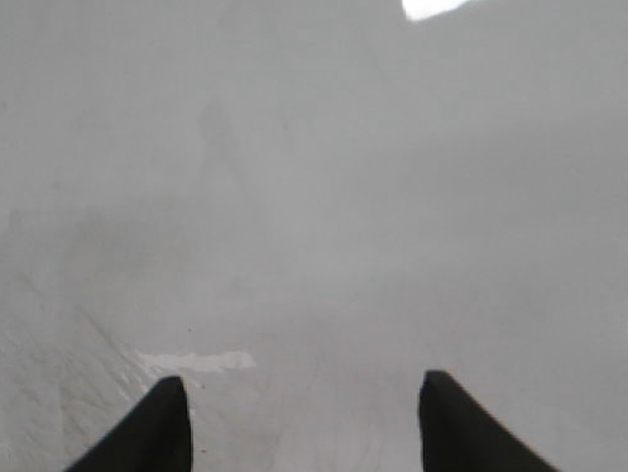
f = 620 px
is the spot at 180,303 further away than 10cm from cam Yep
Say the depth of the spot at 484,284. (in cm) 23.9
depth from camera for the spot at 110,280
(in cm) 31.1
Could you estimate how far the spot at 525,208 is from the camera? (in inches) 9.2
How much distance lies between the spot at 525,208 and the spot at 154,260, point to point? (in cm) 17.2
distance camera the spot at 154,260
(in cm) 30.1
